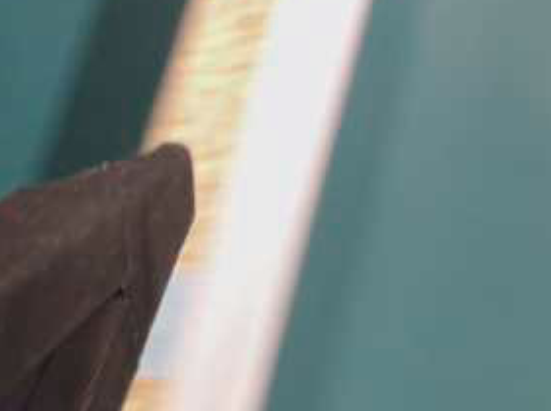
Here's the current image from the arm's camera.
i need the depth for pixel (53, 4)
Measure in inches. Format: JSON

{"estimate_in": 12.0}

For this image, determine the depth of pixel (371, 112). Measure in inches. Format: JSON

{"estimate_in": 11.0}

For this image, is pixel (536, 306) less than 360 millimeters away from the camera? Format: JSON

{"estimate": true}

